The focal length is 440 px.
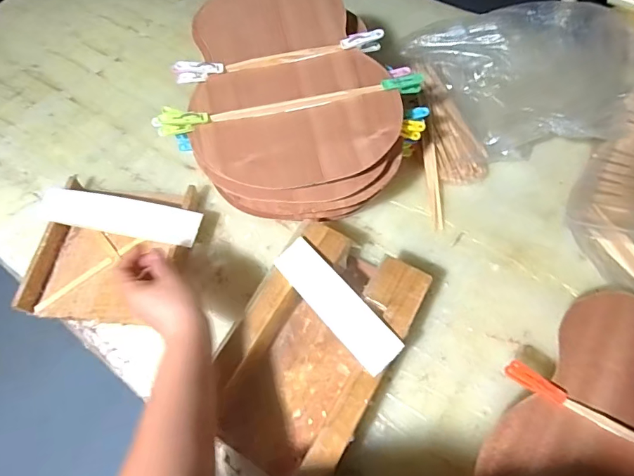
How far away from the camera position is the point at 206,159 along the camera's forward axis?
501 mm

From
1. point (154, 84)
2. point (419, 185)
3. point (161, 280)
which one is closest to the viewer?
point (161, 280)

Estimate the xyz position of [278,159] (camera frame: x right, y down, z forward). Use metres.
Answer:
(-0.045, -0.092, 0.506)

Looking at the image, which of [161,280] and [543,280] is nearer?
[161,280]

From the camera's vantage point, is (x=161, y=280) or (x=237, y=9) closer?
(x=161, y=280)

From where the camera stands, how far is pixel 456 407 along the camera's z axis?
20.14 inches

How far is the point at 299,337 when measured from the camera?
1.791 ft

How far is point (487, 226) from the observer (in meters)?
0.619

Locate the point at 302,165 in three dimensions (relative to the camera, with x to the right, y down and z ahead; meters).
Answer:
(-0.017, -0.085, 0.505)

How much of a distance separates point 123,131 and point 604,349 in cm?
74.8

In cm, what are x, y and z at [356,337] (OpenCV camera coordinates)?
(4.2, 10.8, 49.0)

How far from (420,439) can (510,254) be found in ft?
0.873

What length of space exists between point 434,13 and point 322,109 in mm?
451

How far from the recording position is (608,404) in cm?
45.4

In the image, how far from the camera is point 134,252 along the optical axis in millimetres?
494

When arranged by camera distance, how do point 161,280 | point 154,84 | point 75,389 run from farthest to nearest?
point 75,389 > point 154,84 > point 161,280

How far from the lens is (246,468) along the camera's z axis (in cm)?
49.1

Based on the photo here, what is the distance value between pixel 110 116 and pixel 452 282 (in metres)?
0.630

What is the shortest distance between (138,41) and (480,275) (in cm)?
77.2

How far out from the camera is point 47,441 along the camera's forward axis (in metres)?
1.610

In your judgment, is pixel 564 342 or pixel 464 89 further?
pixel 464 89

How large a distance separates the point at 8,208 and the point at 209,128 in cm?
40.2

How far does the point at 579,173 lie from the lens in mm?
638
